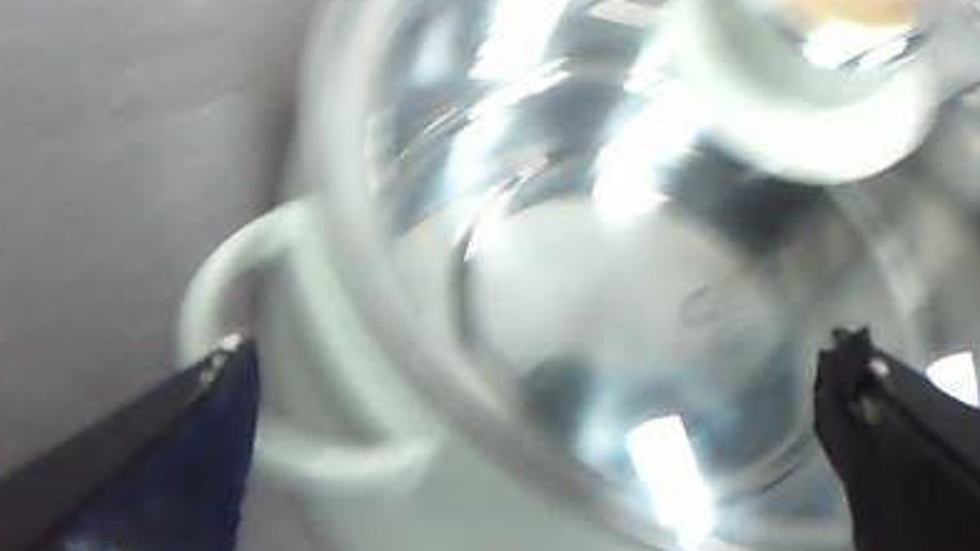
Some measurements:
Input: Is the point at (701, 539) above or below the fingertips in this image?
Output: Below
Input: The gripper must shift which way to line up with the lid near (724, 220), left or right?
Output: Right
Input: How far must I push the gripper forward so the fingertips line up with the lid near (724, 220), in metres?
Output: 0.295 metres
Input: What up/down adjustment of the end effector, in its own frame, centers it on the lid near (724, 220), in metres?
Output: 0.114 metres down
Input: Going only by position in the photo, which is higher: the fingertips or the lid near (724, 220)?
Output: The lid near (724, 220)
